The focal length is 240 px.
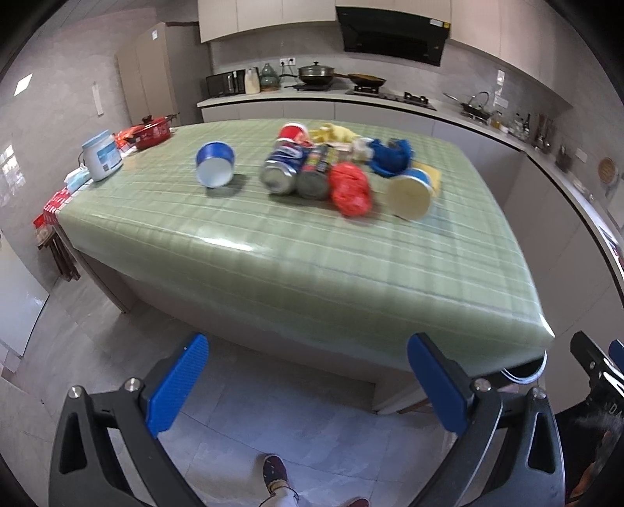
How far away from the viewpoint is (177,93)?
1.578 m

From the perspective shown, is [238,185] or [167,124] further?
[167,124]

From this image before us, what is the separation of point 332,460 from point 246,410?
1.472ft

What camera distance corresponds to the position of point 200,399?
940 mm

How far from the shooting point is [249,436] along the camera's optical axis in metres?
0.841

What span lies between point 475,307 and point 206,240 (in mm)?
365

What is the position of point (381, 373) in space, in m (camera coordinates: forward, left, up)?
(0.879, -0.320, -0.445)

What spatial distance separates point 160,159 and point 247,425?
1097 mm

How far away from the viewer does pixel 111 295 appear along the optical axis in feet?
3.719

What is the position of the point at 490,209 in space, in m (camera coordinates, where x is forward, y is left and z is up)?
(0.360, -0.374, 0.115)

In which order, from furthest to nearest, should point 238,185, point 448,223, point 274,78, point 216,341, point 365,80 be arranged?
point 274,78
point 365,80
point 216,341
point 238,185
point 448,223

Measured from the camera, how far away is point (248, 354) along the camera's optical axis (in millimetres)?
1107

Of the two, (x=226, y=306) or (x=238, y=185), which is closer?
(x=226, y=306)

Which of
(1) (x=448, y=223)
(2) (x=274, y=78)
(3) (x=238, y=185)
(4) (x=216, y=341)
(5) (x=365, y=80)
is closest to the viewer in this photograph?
(1) (x=448, y=223)

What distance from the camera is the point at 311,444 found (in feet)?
2.690

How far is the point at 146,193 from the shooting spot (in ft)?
1.406

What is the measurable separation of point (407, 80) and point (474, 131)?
0.795 m

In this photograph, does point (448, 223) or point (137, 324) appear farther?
point (137, 324)

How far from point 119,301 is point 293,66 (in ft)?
8.253

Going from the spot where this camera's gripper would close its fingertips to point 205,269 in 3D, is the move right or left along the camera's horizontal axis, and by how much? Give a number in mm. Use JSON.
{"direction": "left", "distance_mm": 135}

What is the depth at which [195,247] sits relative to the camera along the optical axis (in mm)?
308

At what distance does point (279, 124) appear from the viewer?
674 millimetres

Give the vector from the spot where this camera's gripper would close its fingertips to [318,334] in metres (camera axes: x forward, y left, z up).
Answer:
(0.171, -0.018, -0.054)

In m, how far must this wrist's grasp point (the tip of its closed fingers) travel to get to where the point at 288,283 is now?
0.150

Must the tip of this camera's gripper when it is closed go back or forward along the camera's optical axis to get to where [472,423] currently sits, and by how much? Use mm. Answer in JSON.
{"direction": "back", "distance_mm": 82}

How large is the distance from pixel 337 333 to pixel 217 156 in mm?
344

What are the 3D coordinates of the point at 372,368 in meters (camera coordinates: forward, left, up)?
(0.870, -0.274, -0.413)
